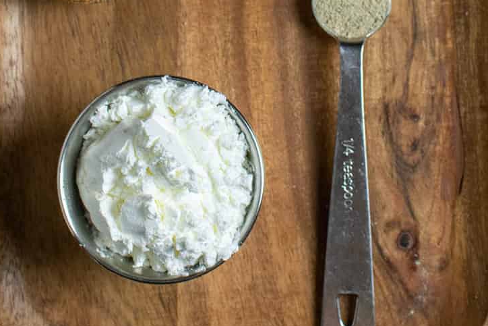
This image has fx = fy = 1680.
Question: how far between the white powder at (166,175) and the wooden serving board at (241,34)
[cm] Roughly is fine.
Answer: ~6 centimetres

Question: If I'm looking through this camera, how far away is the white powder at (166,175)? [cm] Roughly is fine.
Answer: That's 46 centimetres.

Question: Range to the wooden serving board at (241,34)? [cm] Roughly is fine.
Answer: 50 centimetres or so.

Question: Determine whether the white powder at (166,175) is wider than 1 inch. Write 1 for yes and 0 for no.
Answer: 1

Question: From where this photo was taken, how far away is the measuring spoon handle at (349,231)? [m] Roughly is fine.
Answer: Depth: 0.49 metres.

